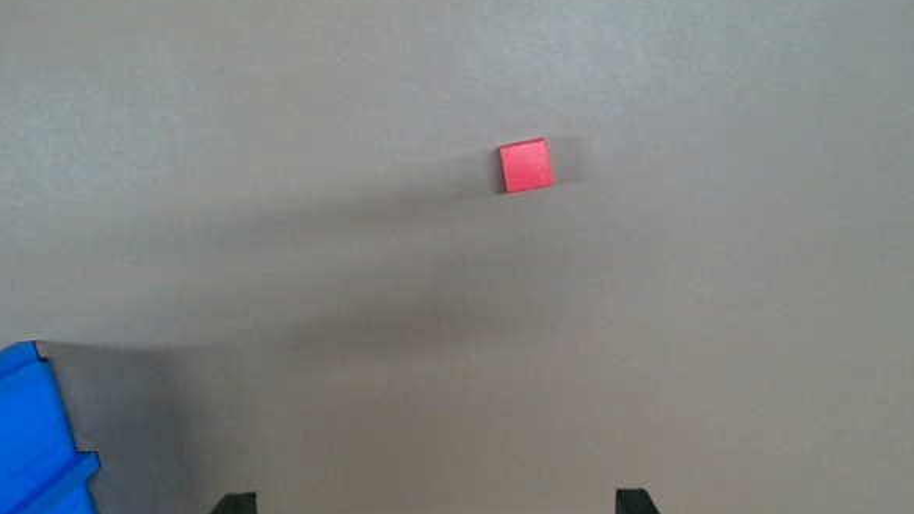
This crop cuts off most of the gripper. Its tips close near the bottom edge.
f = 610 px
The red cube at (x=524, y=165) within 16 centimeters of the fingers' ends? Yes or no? No
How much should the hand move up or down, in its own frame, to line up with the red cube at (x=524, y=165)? Up by 11.3 centimeters
